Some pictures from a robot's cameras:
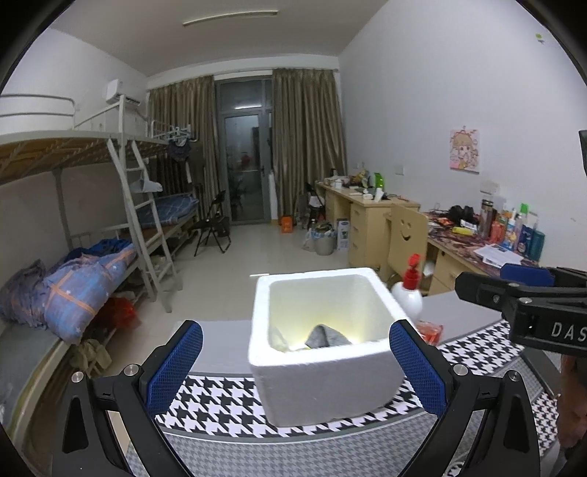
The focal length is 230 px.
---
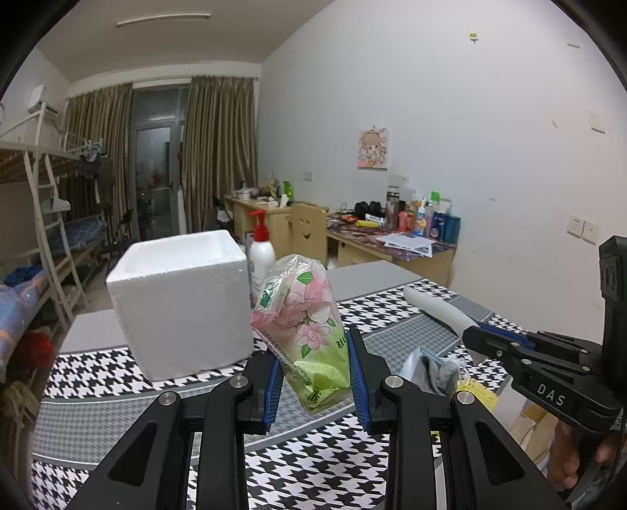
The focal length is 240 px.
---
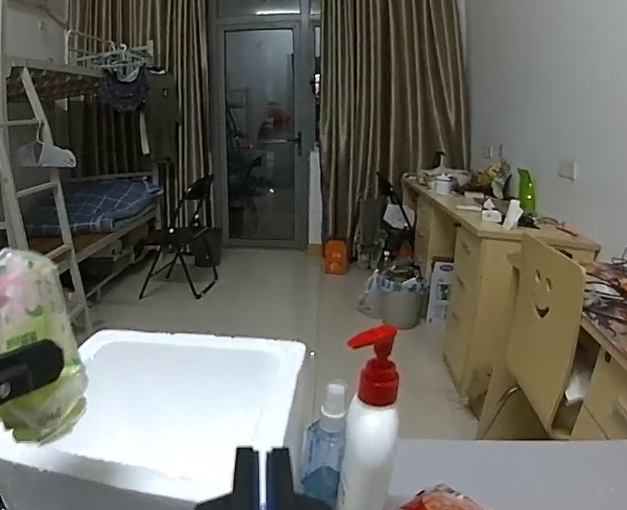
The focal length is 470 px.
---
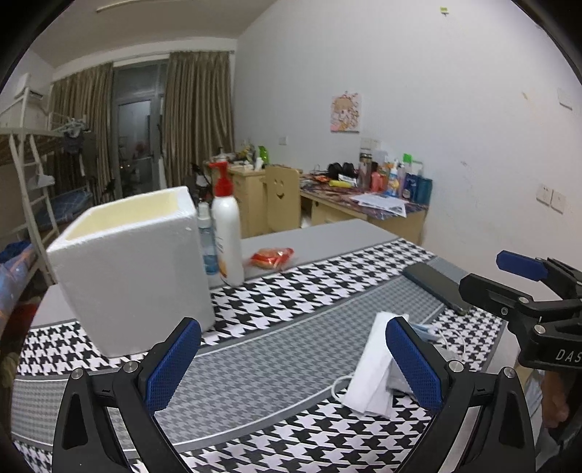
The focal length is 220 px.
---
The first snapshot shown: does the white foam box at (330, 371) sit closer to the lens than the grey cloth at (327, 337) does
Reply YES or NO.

YES

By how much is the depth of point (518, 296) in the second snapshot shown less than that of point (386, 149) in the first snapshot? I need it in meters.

1.34 m

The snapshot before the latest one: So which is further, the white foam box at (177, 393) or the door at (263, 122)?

the door

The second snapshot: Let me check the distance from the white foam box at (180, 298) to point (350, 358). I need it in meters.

0.23 m

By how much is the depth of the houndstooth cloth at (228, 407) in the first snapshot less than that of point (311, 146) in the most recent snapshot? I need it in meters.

1.53 m

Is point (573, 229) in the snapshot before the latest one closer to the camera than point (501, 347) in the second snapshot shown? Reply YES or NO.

NO

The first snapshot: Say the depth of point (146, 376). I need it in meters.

0.06 m

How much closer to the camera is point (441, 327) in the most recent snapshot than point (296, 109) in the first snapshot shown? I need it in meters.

2.86 m

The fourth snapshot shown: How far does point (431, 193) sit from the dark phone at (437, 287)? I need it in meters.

0.94 m

